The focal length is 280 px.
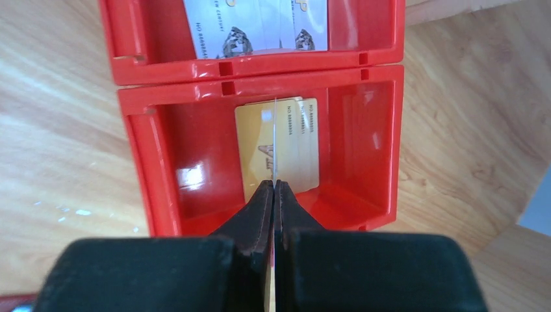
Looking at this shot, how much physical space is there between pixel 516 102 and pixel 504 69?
0.061m

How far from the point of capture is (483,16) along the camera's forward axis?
1.047ft

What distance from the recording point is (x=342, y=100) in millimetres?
241

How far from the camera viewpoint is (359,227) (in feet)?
0.699

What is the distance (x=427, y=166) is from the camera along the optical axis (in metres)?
0.339

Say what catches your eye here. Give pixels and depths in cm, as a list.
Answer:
- thin credit card (279, 130): 23.9 cm
- red bin (162, 162): 17.3 cm

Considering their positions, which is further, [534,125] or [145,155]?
[534,125]

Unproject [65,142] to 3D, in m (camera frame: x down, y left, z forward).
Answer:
(-0.008, 0.140, 0.186)

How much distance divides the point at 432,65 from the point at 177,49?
10.54 inches

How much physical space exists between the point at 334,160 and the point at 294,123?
2.25 inches

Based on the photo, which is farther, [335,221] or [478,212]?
[478,212]

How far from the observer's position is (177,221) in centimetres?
18.5

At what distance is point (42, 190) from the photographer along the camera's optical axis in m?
0.187

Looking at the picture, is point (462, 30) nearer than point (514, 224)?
Yes

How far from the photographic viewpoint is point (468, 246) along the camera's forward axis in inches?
16.39

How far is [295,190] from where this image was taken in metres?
0.261

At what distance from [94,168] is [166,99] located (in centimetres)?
9.4

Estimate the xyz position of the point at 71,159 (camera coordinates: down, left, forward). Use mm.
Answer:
(3, 138, 190)
